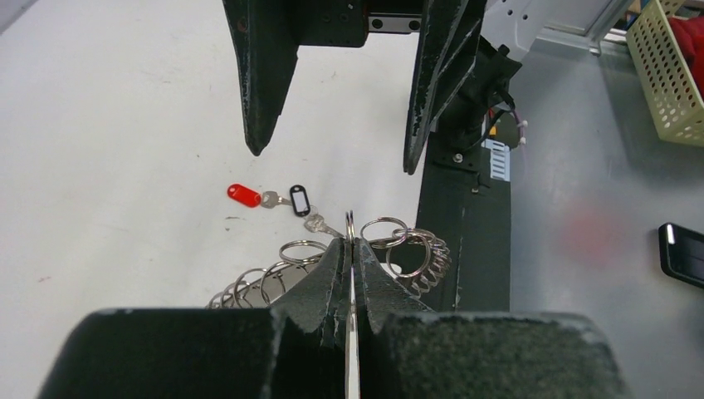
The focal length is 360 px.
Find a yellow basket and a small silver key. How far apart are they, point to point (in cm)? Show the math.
Yellow basket: pixel (673, 97), depth ~ 55.0 cm
Small silver key: pixel (272, 199), depth ~ 45.6 cm
Gap in the image plane ~ 61.7 cm
Depth gap = 55.0 - 45.6 = 9.4 cm
Distance = sqrt(gap in the image plane**2 + depth gap**2) = sqrt(61.7**2 + 9.4**2) = 62.4 cm
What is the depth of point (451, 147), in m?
0.513
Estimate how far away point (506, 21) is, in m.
0.403
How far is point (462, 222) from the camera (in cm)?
47.0
